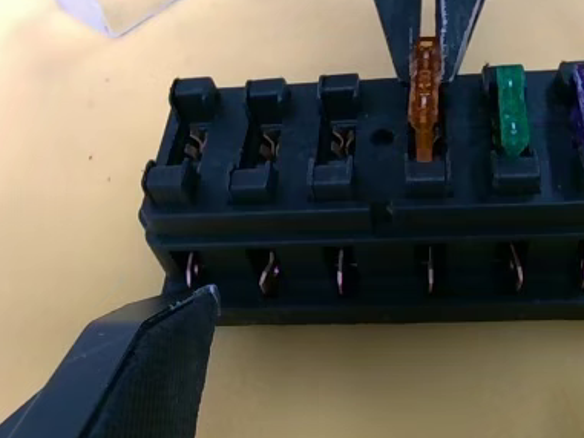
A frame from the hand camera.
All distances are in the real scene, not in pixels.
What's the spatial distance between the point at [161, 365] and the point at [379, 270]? about 1.9 inches
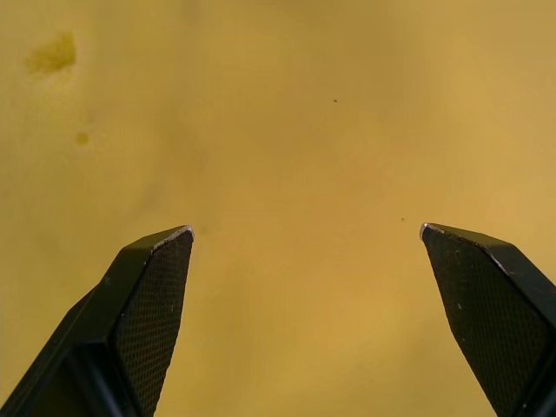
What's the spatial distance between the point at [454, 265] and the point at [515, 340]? about 0.9 inches
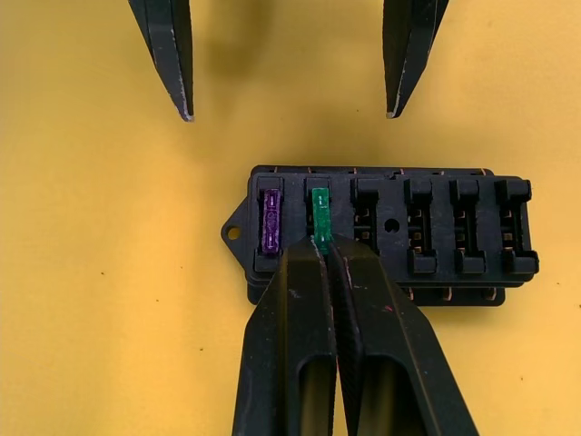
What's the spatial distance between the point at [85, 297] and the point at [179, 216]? about 1.7 inches
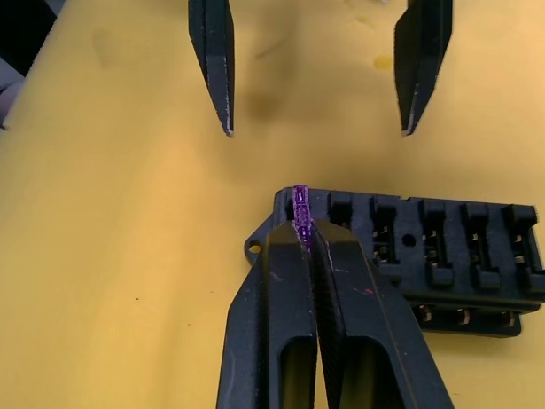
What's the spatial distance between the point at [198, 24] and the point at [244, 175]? about 2.5 inches
